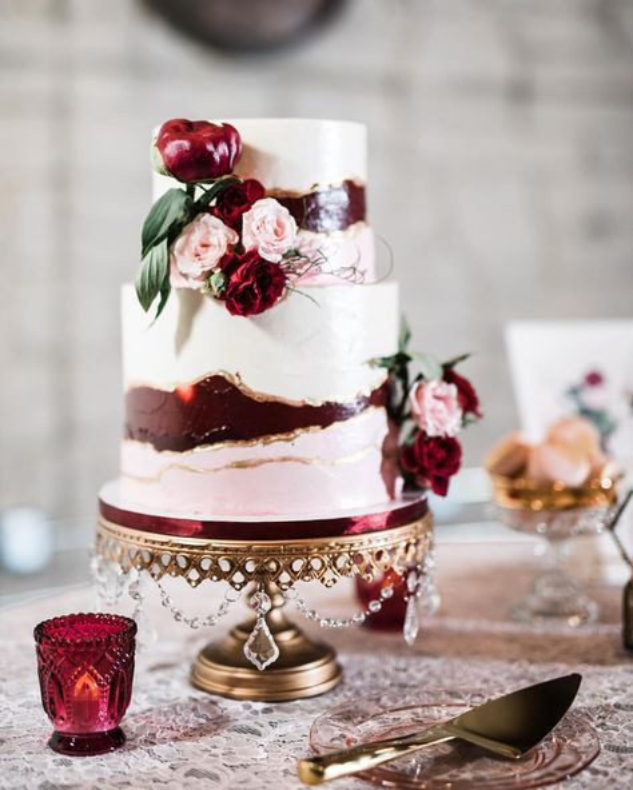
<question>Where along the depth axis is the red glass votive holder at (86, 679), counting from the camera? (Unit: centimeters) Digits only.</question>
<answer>131.0</answer>
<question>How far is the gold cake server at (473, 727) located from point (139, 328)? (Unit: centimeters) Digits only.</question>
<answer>41.6</answer>
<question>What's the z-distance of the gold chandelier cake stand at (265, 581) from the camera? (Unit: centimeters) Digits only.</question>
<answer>139.1</answer>
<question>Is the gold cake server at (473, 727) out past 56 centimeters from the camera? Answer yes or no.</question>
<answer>Yes.</answer>
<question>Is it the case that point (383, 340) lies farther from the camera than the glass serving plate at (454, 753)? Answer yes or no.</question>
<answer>Yes.</answer>
